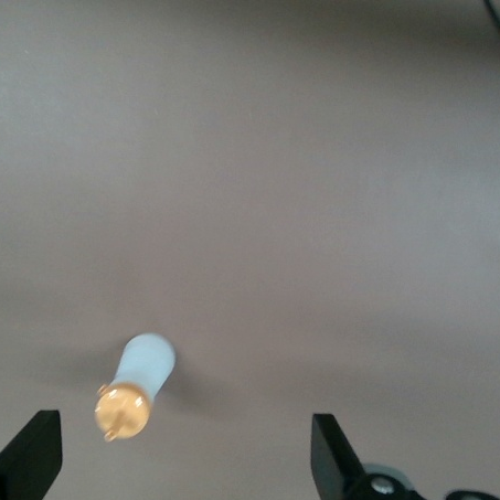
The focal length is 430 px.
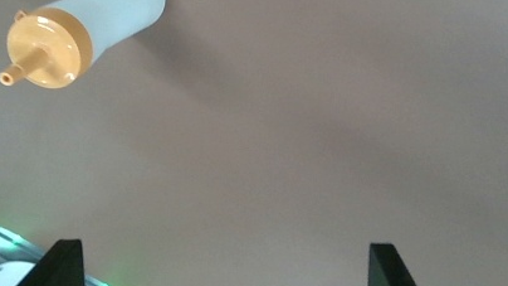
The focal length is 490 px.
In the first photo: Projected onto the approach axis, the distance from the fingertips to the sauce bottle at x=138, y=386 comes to 0.272 meters.
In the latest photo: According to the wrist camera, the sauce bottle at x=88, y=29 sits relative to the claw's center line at 0.071 meters up.
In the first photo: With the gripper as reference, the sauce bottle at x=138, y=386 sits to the left.
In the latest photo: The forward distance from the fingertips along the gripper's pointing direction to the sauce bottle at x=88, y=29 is 0.185 meters.
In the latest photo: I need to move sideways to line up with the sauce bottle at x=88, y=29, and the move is 0.108 meters to the left.
